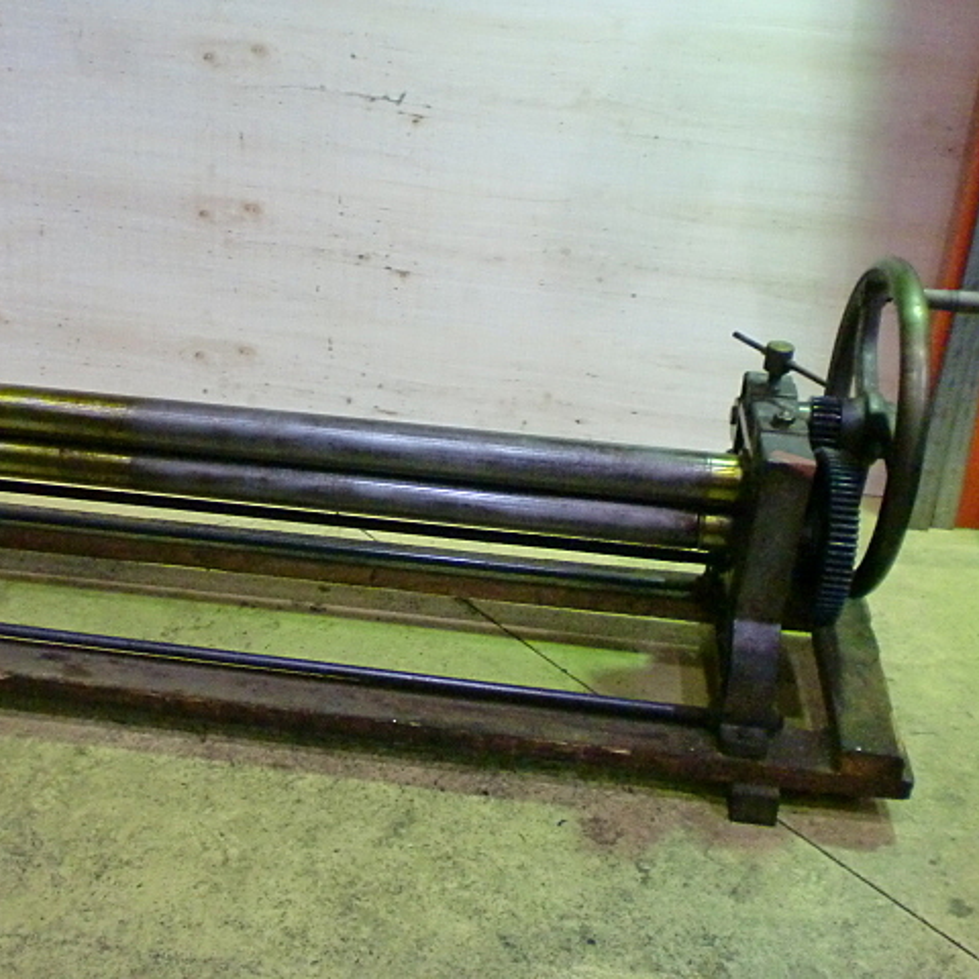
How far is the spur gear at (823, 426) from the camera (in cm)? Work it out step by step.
Edge pixels: (825, 395), (826, 448)
Real size: about 6.4 cm
Apparent size = sqrt((826 - 825)^2 + (448 - 395)^2) = 53 px
Focal length: about 1320 px
Distance = focal length * real size / apparent size = 1320 * 6.4 / 53 = 159.4 cm
